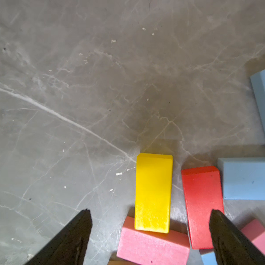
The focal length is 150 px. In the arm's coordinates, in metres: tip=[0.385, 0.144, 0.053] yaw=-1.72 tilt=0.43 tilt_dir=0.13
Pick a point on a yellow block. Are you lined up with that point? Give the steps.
Yellow block: at (153, 192)
Going straight down, the gripper lands at: (153, 193)
Offset right in the picture ~ 0.000 m
Offset up in the picture ~ 0.001 m
Picture right, in the arm's axes = (cos(yaw), sin(yaw)) = (cos(-1.72), sin(-1.72)) = (-0.149, -0.989)
Picture up, in the arm's axes = (-sin(yaw), cos(yaw)) = (0.989, -0.149)
Move = offset right * picture right + offset up * picture up = 0.000 * (-0.149, -0.989) + 0.001 * (0.989, -0.149) = (0.001, 0.000) m
Goal = tip + move = (0.385, 0.144) + (0.001, 0.000) = (0.386, 0.144) m
Length of the move = sqrt(0.001**2 + 0.000**2) = 0.001 m
Lined up (within 0.02 m)? 0.001 < 0.02, so yes
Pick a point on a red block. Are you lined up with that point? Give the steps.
Red block: at (201, 206)
Going straight down, the gripper lands at: (153, 193)
Offset right in the picture ~ 0.040 m
Offset up in the picture ~ -0.007 m
Picture right, in the arm's axes = (cos(yaw), sin(yaw)) = (cos(-1.72), sin(-1.72)) = (-0.149, -0.989)
Picture up, in the arm's axes = (-sin(yaw), cos(yaw)) = (0.989, -0.149)
Move = offset right * picture right + offset up * picture up = 0.040 * (-0.149, -0.989) + (-0.007) * (0.989, -0.149) = (-0.013, -0.039) m
Goal = tip + move = (0.385, 0.144) + (-0.013, -0.039) = (0.372, 0.105) m
Length of the move = sqrt((-0.013)**2 + (-0.039)**2) = 0.041 m
Lined up (within 0.02 m)? 0.041 >= 0.02, so no
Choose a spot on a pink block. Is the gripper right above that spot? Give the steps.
Pink block: at (153, 247)
Going straight down, the gripper lands at: (153, 193)
Offset right in the picture ~ 0.000 m
Offset up in the picture ~ -0.047 m
Picture right, in the arm's axes = (cos(yaw), sin(yaw)) = (cos(-1.72), sin(-1.72)) = (-0.149, -0.989)
Picture up, in the arm's axes = (-sin(yaw), cos(yaw)) = (0.989, -0.149)
Move = offset right * picture right + offset up * picture up = 0.000 * (-0.149, -0.989) + (-0.047) * (0.989, -0.149) = (-0.046, 0.007) m
Goal = tip + move = (0.385, 0.144) + (-0.046, 0.007) = (0.339, 0.151) m
Length of the move = sqrt((-0.046)**2 + 0.007**2) = 0.047 m
Lined up (within 0.02 m)? 0.047 >= 0.02, so no
